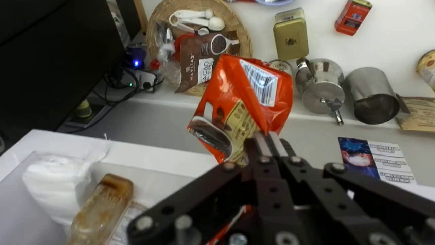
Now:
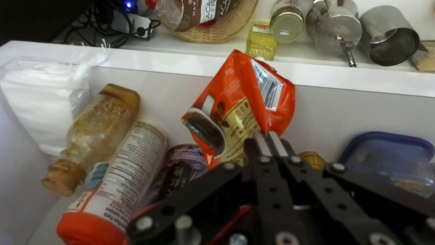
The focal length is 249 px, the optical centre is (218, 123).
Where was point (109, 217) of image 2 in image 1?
out of view
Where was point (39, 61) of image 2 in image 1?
[54, 154]
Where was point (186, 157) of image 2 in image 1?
hidden
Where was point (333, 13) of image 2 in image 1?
[318, 79]
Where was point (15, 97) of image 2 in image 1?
[32, 187]
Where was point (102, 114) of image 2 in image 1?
[100, 206]
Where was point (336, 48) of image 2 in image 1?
[322, 108]
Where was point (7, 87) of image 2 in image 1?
[27, 180]
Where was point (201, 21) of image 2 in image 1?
[198, 82]
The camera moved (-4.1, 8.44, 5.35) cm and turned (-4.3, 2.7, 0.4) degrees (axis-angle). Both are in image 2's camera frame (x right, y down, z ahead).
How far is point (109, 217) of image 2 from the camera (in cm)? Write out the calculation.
Match in image 1: out of view, so can't triangulate
Depth: about 21.2 cm
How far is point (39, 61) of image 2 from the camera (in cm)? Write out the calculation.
Match in image 1: (54, 154)
Lens distortion: small
Without the rotation = (54, 154) rotated by (4.3, -2.7, -0.4) degrees = (38, 137)
Parallax in y = 137 - 61 = 76 px
Pixels from centre = 137 - 123 = 14 px
Depth = (focal length * move down - pixels from centre * move ahead) / parallax = (249 * 8.44 - 14 * 5.35) / 76 = (2101.56 - 74.9) / 76 = 2026.66 / 76 = 26.7 cm
